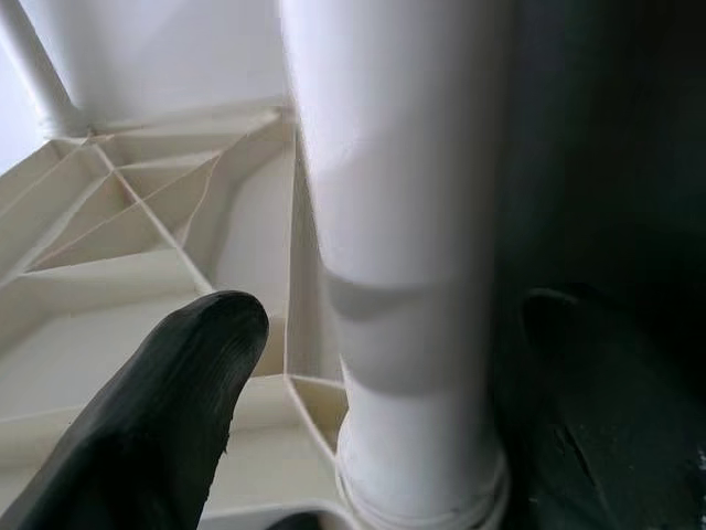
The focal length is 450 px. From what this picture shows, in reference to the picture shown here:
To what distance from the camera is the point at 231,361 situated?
0.079m

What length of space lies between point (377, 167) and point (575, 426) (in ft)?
0.193

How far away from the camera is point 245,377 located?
3.50 inches

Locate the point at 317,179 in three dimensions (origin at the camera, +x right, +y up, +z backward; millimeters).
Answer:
(-7, 15, -88)

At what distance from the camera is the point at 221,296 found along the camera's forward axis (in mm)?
89

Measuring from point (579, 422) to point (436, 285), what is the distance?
0.035 m

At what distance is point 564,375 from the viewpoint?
0.278 feet

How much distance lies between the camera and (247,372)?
90mm

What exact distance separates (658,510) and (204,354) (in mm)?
70

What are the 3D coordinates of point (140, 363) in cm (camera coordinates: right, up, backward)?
(-3.2, -1.6, -6.7)

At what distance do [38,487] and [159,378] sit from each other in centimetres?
1.8

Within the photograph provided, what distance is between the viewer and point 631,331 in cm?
7.2

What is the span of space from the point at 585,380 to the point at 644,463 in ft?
0.053

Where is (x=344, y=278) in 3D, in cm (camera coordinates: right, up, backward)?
(-0.2, -0.4, -9.2)

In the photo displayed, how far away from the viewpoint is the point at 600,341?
76 millimetres

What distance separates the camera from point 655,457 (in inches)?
2.48

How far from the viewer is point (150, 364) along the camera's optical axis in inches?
2.58
